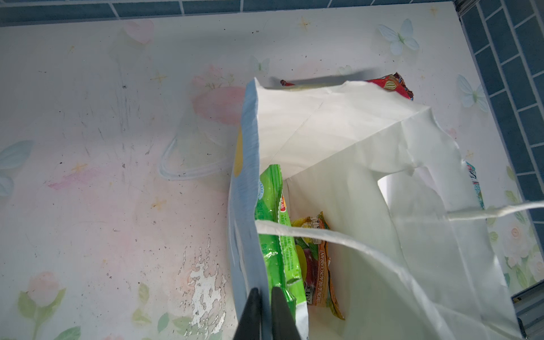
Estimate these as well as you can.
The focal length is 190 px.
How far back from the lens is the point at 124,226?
12.3 inches
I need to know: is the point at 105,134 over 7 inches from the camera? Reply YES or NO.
YES
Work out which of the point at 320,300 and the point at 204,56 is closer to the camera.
the point at 320,300
